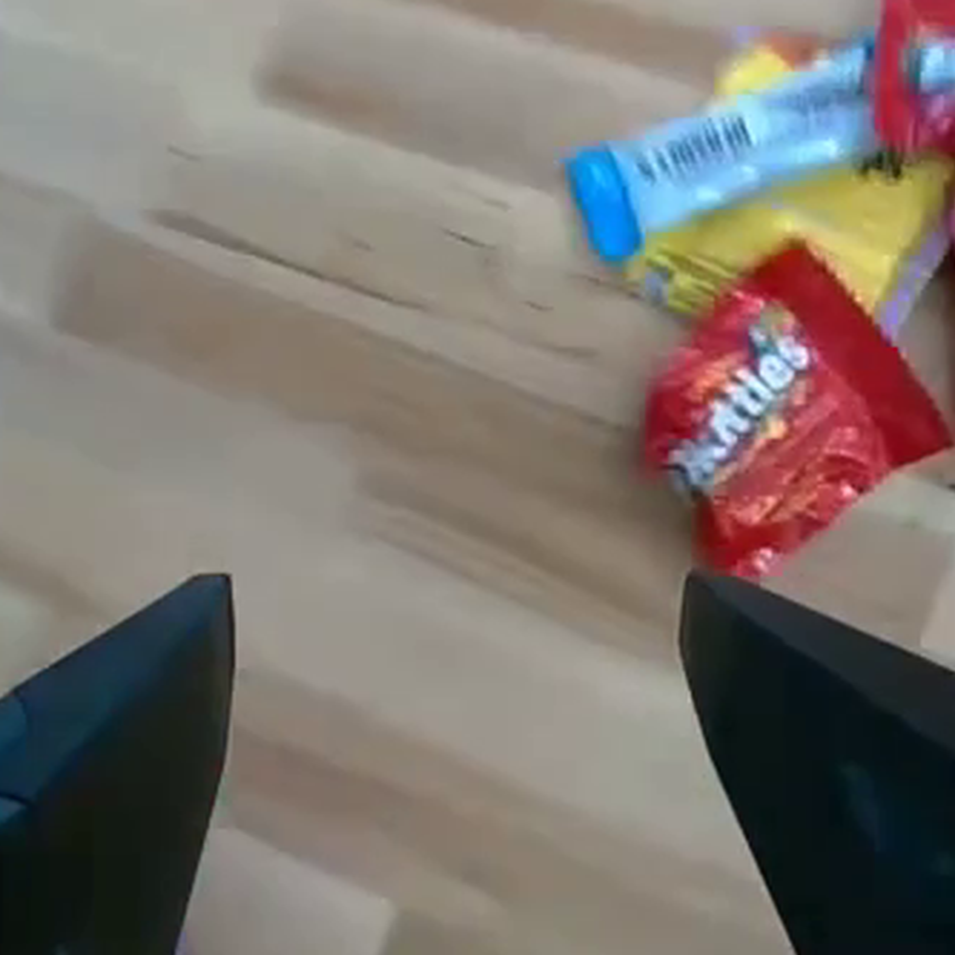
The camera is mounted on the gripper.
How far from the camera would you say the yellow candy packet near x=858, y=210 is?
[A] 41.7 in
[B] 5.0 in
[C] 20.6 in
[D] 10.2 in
[D]

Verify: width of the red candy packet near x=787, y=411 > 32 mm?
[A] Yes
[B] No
[A]

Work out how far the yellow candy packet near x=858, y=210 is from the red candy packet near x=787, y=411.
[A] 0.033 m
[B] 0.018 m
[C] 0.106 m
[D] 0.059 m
[D]

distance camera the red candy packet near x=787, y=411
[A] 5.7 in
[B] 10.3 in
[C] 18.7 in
[B]

